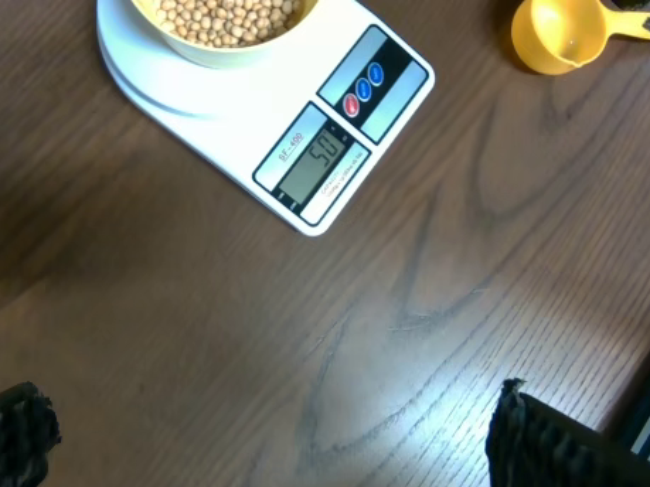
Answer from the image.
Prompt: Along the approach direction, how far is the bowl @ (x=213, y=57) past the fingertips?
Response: 21.4 cm

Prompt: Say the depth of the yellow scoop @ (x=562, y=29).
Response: 33.8 cm

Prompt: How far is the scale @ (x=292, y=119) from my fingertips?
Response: 24.6 cm

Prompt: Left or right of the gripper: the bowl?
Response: left

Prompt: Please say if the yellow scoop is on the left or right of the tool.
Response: right

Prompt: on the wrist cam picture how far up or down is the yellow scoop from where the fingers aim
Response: up by 7.4 cm

